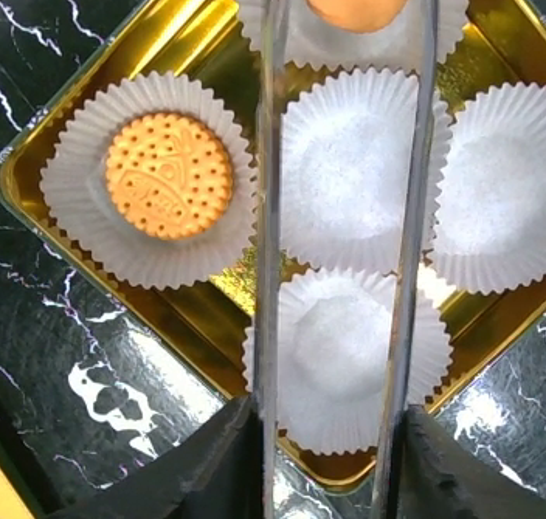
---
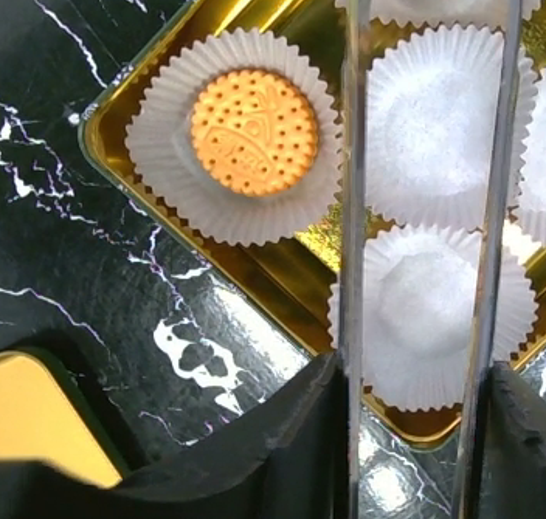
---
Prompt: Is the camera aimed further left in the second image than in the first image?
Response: Yes.

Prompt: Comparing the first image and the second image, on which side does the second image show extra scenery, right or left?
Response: Left.

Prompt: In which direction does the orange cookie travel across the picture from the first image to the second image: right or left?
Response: Right.

